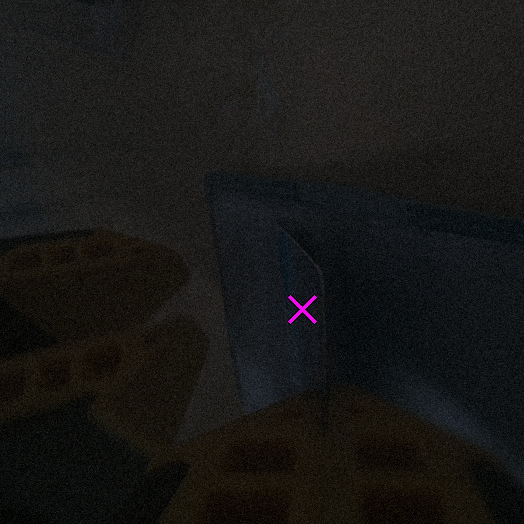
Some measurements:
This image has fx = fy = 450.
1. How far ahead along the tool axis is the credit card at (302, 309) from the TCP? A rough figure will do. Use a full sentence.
In the gripper's forward direction, the gap from the tips to the credit card at (302, 309) measures 3 cm.
